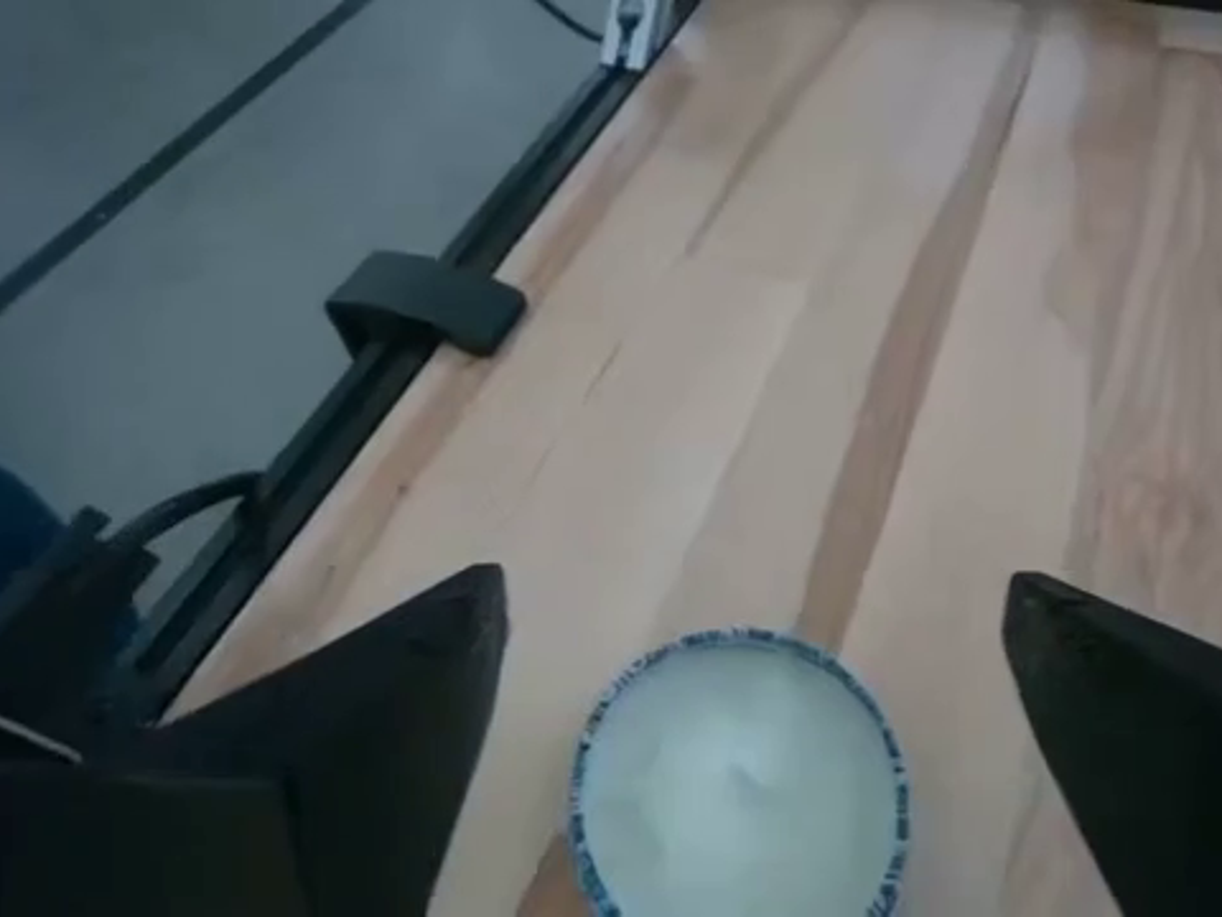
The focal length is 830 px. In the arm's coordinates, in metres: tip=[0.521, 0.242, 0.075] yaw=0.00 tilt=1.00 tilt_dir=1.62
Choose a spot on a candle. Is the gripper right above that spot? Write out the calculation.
Candle: pixel (739, 762)
Where the gripper would land: (756, 786)
Error right in the picture ≈ -0.003 m
Error up in the picture ≈ 0.005 m
Picture right, in the arm's axes = (cos(yaw), sin(yaw)) = (cos(0.00), sin(0.00)) = (1.000, 0.000)
Picture up, in the arm's axes = (-sin(yaw), cos(yaw)) = (0.000, 1.000)
Move = error right · picture right + error up · picture up = -0.003 · (1.000, 0.000) + 0.005 · (0.000, 1.000) = (-0.003, 0.005) m
Target = tip + move = (0.521, 0.242) + (-0.003, 0.005) = (0.518, 0.247) m
Length of the move = √((-0.003)² + 0.005²) = 0.006 m
Lined up (within 0.02 m)? 0.006 < 0.02, so yes
